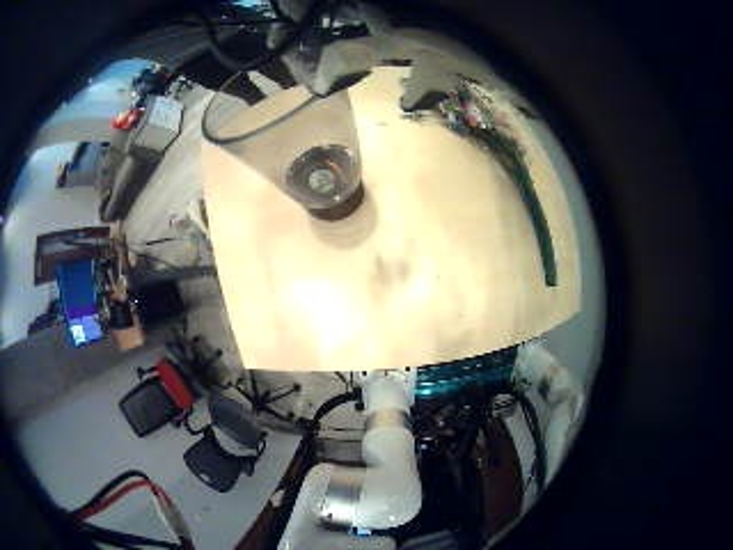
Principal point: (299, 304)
Prompt: Which is closer: the vase located at <326, 175>, the spot at pixel <262, 356>?
Response: The vase located at <326, 175>.

Prompt: Is the spot at pixel <450, 335> or the spot at pixel <255, 182> the nearer one?
Response: The spot at pixel <450, 335>.

Prompt: Estimate how far from the lens the spot at pixel <225, 388> is.
Response: About 1726mm.

